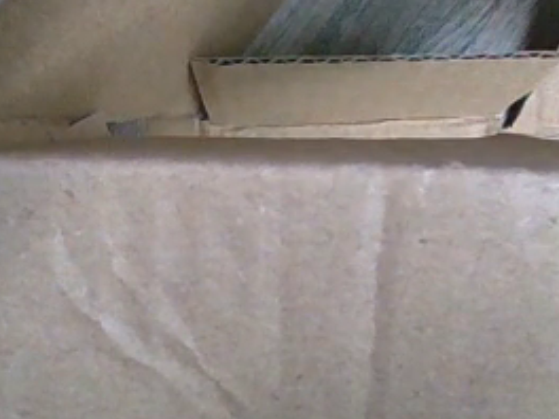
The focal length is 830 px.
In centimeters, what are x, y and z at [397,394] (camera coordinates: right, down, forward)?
(1.0, 1.5, 6.7)

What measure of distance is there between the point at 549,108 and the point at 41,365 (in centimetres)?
12.4

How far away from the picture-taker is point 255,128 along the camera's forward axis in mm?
157

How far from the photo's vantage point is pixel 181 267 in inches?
2.50

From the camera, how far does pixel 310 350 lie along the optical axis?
0.216ft

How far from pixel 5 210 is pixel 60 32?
1.9cm

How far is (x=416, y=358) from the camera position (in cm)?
6.6

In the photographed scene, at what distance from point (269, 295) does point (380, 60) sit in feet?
0.335

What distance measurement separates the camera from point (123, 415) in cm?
6.5

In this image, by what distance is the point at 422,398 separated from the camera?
6.7 cm

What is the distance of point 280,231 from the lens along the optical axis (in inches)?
2.49

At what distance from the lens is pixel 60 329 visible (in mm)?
64

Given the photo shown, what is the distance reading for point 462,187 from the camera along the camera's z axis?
0.063 meters

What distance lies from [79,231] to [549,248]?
36 mm

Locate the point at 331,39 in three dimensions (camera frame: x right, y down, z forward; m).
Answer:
(0.010, -0.033, 0.161)

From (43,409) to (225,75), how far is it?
9.7cm

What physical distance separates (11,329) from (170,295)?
0.012 m

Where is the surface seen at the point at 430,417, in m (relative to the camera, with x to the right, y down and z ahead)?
(0.012, 0.017, 0.068)
